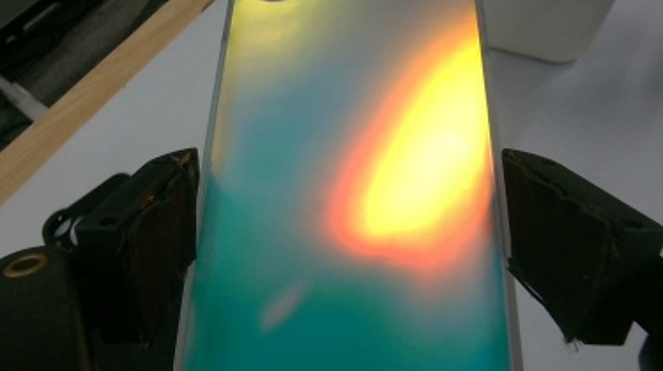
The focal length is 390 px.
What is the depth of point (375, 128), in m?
0.089
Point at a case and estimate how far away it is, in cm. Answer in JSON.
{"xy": [352, 177], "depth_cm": 8.6}
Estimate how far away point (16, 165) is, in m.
0.380
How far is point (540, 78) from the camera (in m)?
0.275
